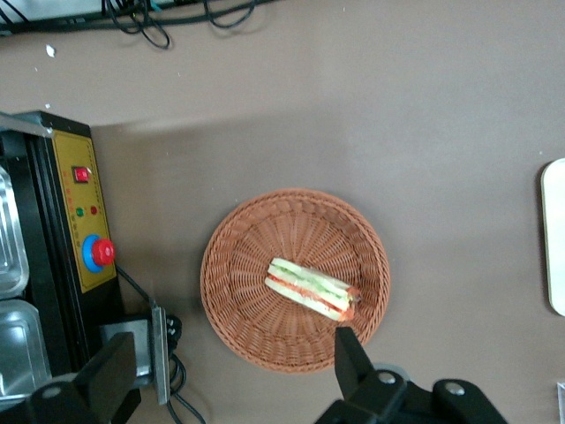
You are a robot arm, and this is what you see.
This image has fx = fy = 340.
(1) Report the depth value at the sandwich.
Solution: 49.5cm.
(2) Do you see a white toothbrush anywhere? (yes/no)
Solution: No.
